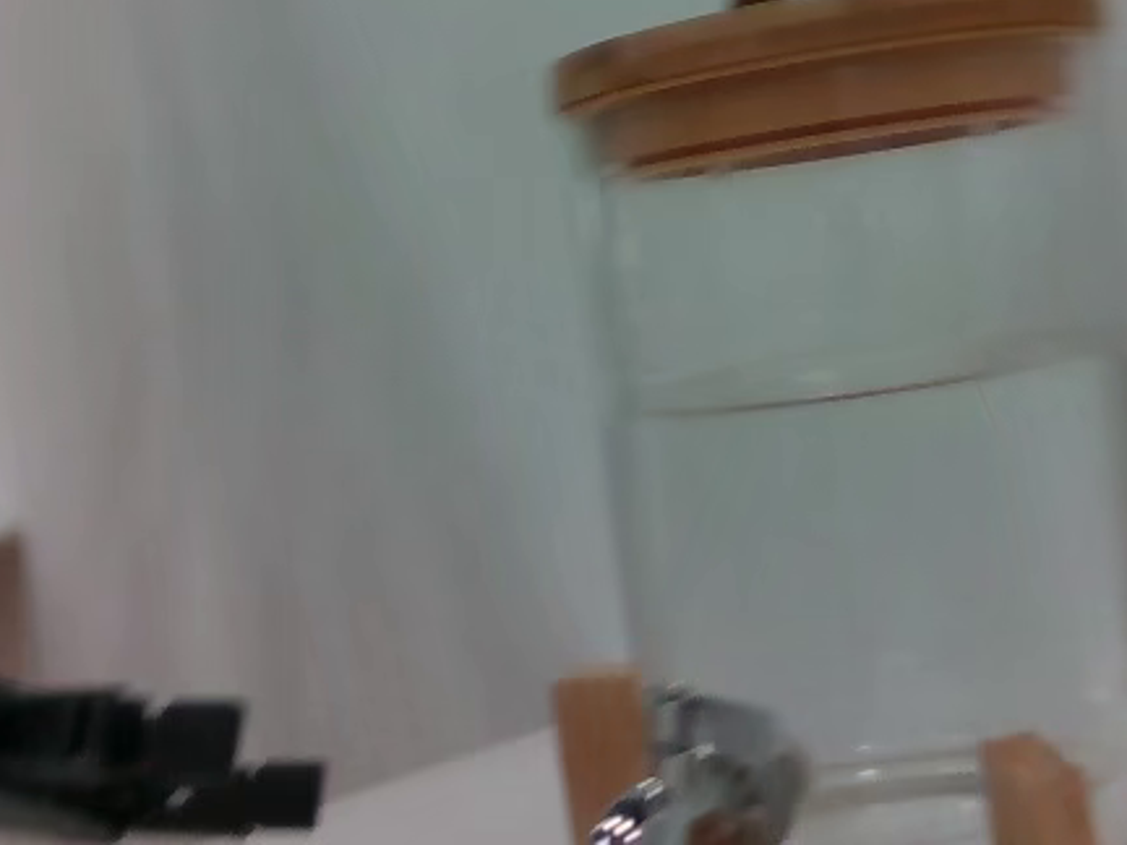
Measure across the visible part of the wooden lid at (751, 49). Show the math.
True size: about 14.2 cm
Opposite edges: (556, 77), (1101, 1)
Size in the image = sqrt((1101 - 556)^2 + (77 - 1)^2) = 550 px
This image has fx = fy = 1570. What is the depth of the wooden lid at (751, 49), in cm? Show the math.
Distance from the camera = focal length * true size / size in the image = 1570 * 14.2 / 550 = 40.5 cm
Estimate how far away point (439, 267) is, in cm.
100.2
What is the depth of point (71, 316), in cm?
172.1
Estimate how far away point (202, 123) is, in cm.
131.8
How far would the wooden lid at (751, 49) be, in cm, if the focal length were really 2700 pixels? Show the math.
Distance from the camera = focal length * true size / size in the image = 2700 * 14.2 / 550 = 69.7 cm
